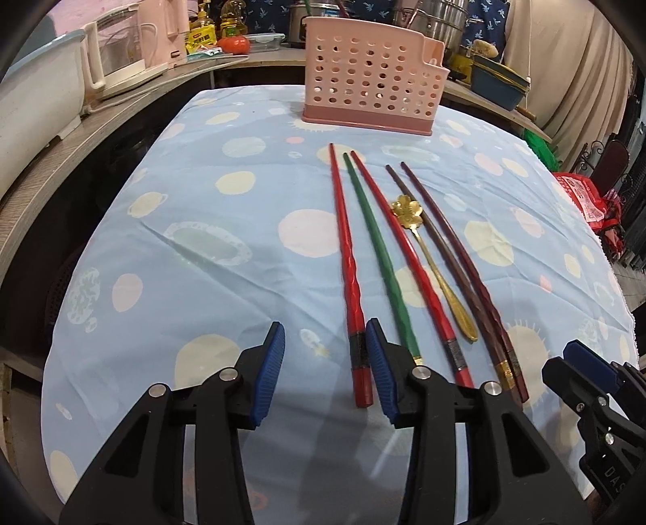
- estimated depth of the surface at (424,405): 6.2 centimetres
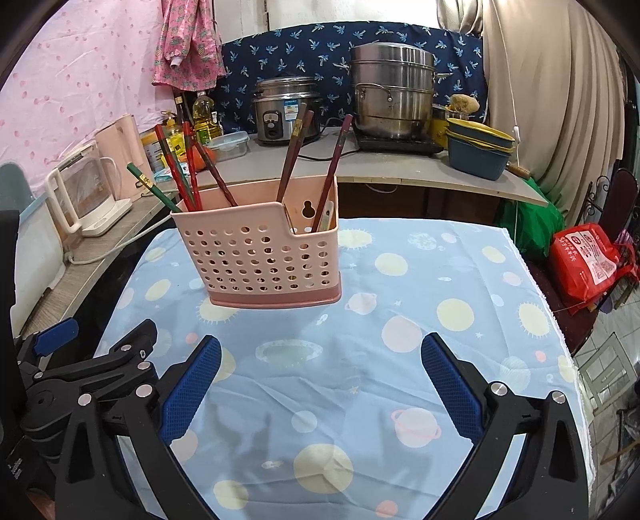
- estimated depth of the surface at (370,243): 40.3 centimetres
